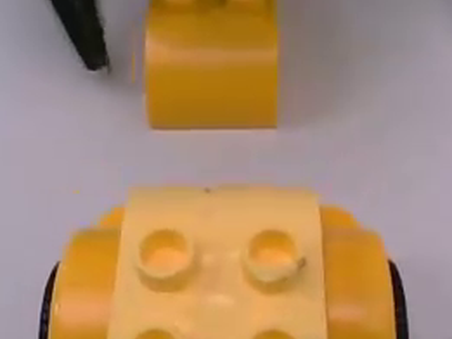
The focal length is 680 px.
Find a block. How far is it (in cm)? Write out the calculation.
Position in the image: (213, 73)
Edges: (144, 33), (277, 33)
Size in pixels = 277 - 144 = 133 px
True size ~ 3.1 cm
Distance from the camera = focal length * true size / size in pixels = 680 * 3.1 / 133 = 15.8 cm
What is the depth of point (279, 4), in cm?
19.5
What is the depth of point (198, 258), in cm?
10.3
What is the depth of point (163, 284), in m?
0.100
